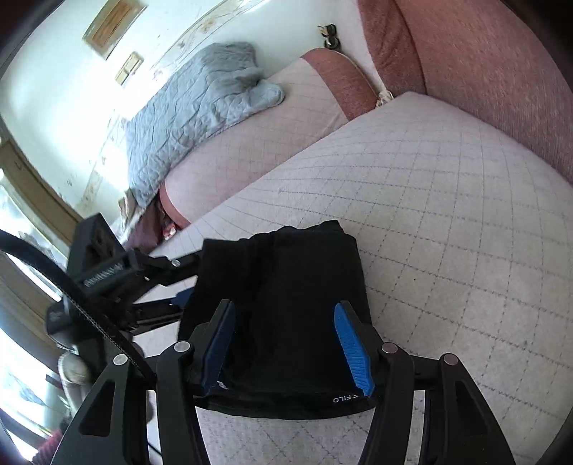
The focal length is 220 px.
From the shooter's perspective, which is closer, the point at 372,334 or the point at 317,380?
the point at 372,334

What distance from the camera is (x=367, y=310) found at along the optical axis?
16.5cm

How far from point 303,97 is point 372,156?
11.32 inches

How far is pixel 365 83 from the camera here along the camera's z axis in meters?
0.421

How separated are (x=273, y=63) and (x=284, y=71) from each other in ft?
0.661

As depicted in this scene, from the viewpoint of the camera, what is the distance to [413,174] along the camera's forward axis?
9.43 inches

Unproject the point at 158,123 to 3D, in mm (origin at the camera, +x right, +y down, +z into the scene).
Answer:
(-421, -412, 566)

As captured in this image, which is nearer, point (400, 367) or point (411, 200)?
point (400, 367)

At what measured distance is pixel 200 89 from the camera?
45.8 centimetres

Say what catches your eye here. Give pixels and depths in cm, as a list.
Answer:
- grey-blue quilt (201,107): 47.7 cm
- black pants (287,286): 18.8 cm
- pale quilted bed (448,222): 17.3 cm

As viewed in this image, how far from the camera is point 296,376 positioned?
5.32 inches

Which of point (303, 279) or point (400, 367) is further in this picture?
point (303, 279)

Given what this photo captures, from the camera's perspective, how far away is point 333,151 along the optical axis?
0.408m

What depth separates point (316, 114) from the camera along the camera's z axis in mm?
479

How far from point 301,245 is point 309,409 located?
0.503ft

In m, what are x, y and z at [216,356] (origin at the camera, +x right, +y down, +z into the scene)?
(-0.027, 0.045, 0.079)

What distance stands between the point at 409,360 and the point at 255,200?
454 millimetres

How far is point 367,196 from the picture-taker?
0.271m
